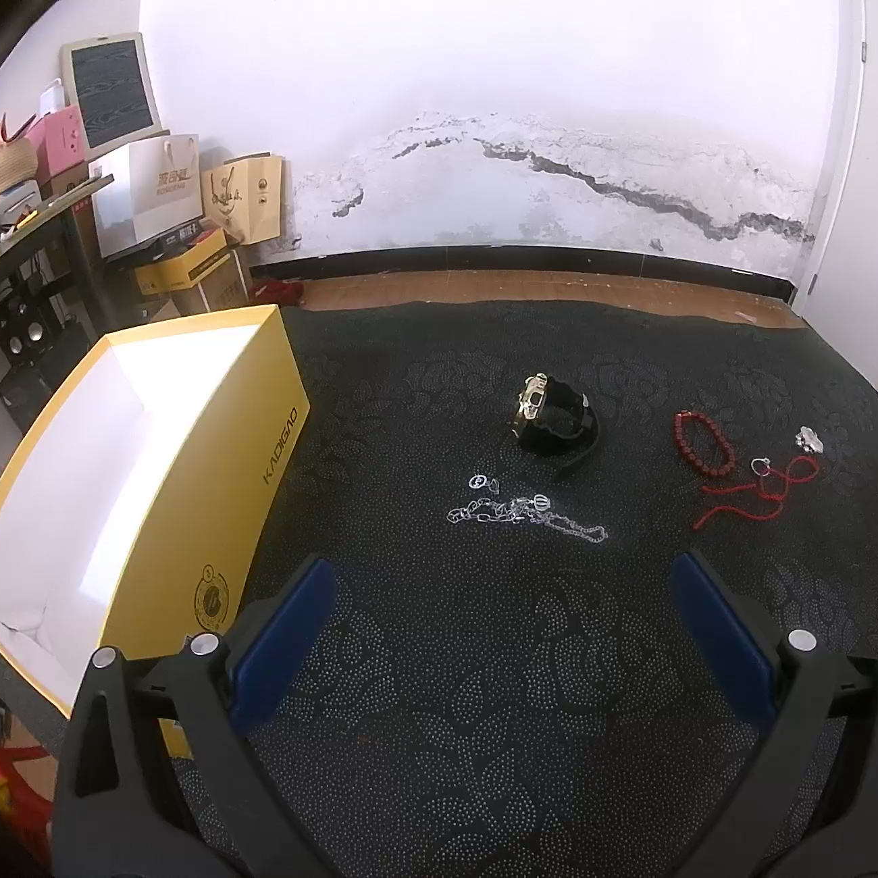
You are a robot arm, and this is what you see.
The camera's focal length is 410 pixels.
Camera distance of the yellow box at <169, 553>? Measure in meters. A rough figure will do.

Somewhere near 0.15 m.

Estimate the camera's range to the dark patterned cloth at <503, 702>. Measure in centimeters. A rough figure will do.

It's 19 cm away.

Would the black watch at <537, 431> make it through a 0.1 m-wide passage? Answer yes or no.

Yes

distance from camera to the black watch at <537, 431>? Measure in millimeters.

The camera is 296 mm from the black watch at <537, 431>.

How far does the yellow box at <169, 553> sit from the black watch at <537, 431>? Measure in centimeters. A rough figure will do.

Best guess: 25 cm.

